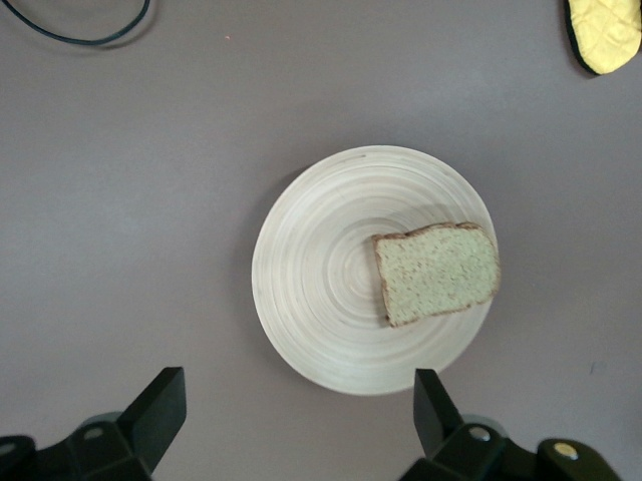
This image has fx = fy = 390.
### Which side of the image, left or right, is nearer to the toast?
Right.

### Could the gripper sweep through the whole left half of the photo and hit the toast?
No.

